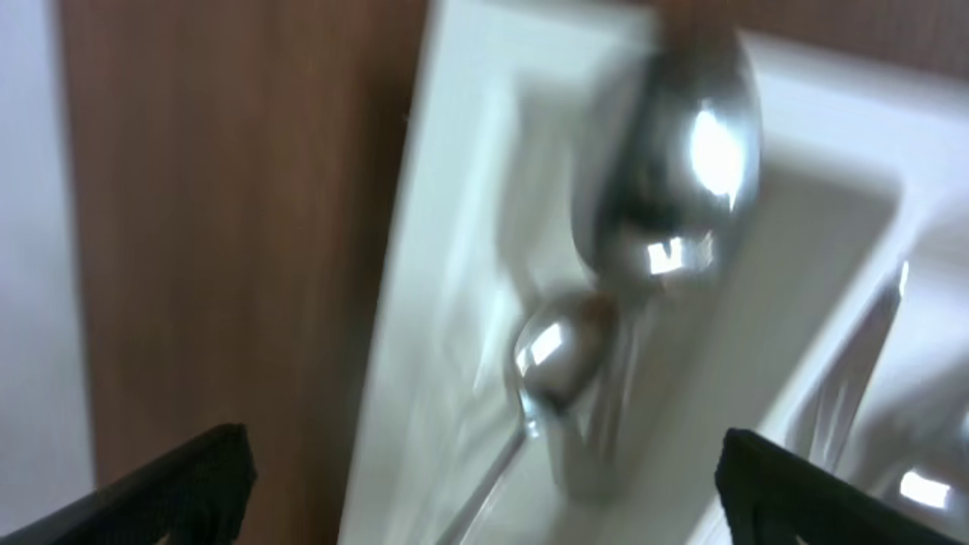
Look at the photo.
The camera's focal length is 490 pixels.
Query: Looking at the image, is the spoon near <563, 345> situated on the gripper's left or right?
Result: right
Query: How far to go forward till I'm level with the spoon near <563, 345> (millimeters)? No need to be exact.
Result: 94
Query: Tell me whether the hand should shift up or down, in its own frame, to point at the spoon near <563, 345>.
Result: down
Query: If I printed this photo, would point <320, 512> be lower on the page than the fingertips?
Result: yes
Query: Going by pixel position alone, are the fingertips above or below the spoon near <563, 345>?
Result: below
